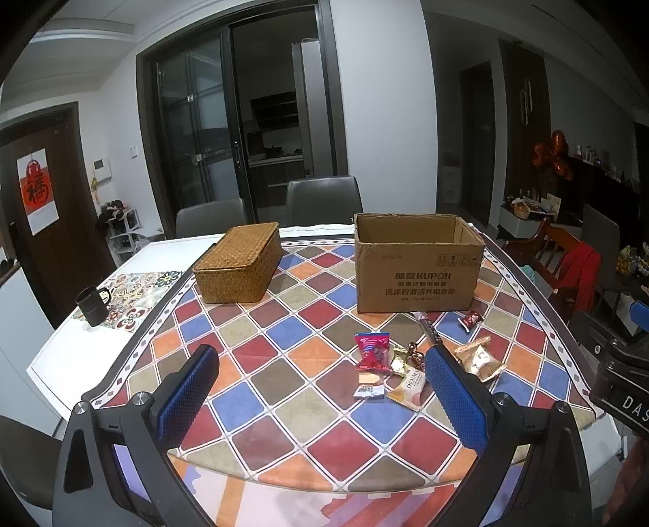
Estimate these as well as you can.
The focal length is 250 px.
Which is farther away in this picture, the point at (196, 383) or the point at (326, 141)?
point at (326, 141)
please estimate depth for the point at (134, 313)
(Unit: metres) Just the number.
0.54
Is the camera more than 0.5 metres away from the point at (210, 401)? Yes or no?
no
From the camera's point of view, is the point at (380, 345) or the point at (170, 110) farther away?
point at (170, 110)
Distance of the point at (369, 108) from camera < 3 metres? Yes or no?
yes
how far the point at (134, 313) from the point at (170, 110)
(Unit: metres) Just the number.
1.77
